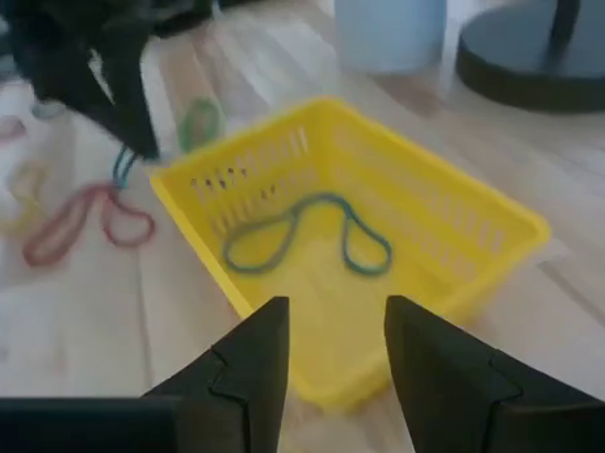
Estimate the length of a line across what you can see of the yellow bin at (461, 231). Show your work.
Real span ≈ 11.2 cm
Edges: (233, 307), (435, 155)
Apparent span = √((435 − 233)² + (307 − 155)²) = 253 px
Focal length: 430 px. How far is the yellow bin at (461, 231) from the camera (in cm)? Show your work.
Distance = focal length × real span / apparent span = 430 × 11.2 / 253 = 19.0 cm
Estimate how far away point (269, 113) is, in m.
0.363
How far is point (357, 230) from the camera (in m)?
0.250
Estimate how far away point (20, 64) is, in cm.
23.4
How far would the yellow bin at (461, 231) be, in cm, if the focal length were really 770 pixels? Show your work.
Distance = focal length × real span / apparent span = 770 × 11.2 / 253 = 34.1 cm
